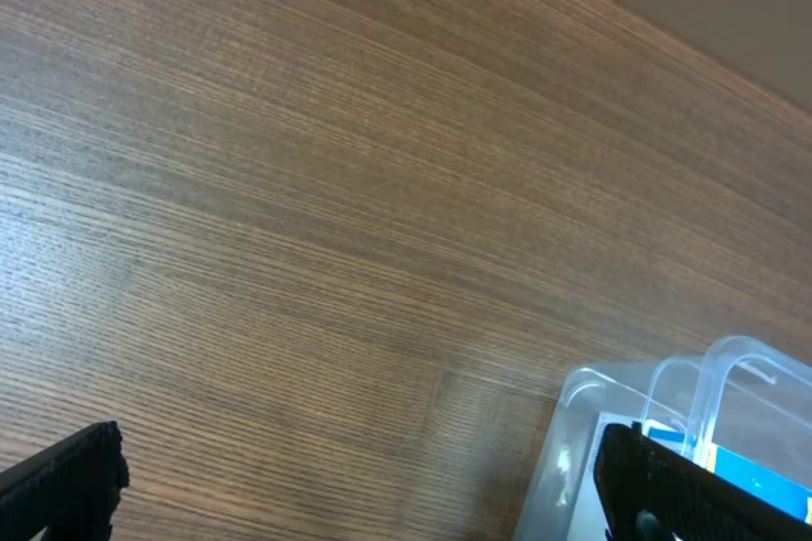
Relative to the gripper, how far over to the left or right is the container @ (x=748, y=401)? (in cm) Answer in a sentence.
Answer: Lining my fingers up with the container takes a sideways move of 18.3 centimetres to the right.
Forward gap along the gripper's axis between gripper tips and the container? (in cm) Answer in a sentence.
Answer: The gripper's remaining advance to be level with the container is 11.1 centimetres.
